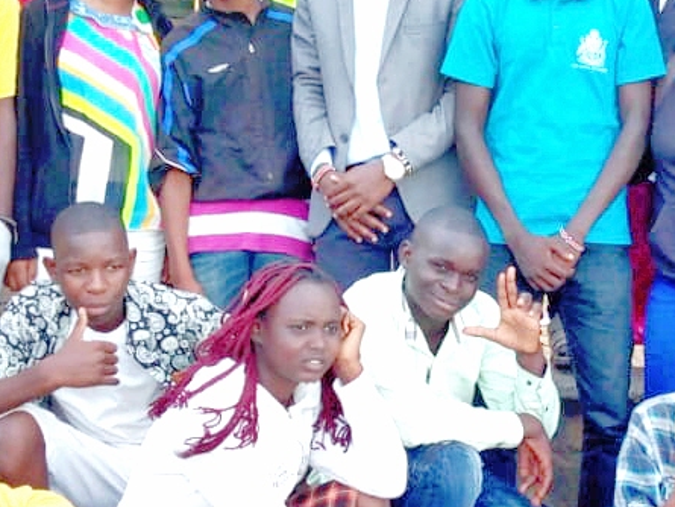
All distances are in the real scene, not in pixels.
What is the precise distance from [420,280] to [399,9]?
0.89m

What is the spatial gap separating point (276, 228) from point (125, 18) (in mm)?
727

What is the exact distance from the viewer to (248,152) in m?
4.21

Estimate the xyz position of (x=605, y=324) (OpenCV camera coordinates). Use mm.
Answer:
(738, 194, 3930)

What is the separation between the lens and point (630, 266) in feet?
13.0

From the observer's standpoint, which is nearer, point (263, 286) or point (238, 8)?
point (263, 286)

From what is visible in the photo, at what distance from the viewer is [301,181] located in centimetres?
429

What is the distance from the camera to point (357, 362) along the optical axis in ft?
11.2

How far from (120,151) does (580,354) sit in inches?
55.2

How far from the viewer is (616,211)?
3.92 meters

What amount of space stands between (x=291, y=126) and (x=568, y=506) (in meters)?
1.53

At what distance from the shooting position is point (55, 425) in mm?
3846

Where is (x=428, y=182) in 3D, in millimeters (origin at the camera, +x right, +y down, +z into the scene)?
(260, -200, 4104)

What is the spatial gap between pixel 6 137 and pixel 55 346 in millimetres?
612

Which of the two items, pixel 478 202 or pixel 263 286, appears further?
pixel 478 202

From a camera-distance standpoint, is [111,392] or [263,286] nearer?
[263,286]

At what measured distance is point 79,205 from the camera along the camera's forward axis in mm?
3779

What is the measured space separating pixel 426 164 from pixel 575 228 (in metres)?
0.49

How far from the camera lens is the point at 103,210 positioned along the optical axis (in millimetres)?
3774

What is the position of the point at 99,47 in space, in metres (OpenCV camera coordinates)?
(-0.66, -0.57, 4.14)

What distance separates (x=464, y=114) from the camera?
4.00 metres
